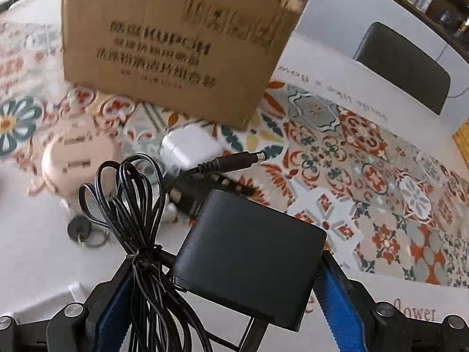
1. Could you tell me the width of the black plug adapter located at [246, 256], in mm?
around 51 millimeters
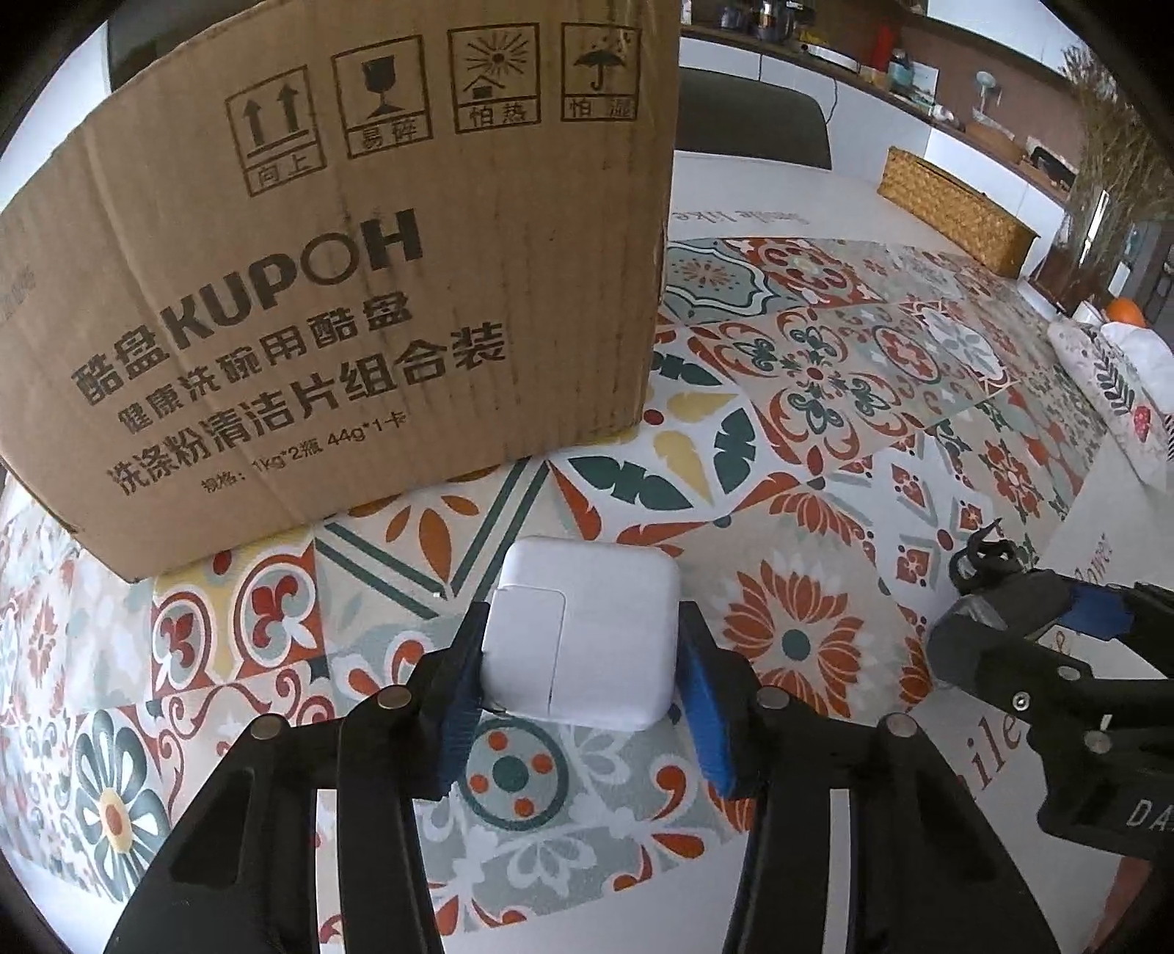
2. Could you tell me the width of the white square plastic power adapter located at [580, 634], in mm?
around 41 millimeters
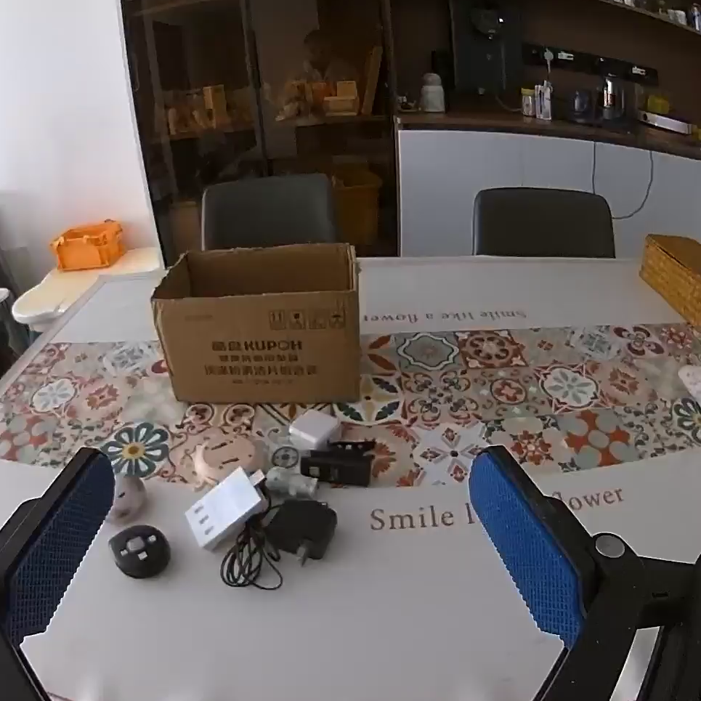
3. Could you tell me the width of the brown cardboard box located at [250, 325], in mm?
around 229 millimeters
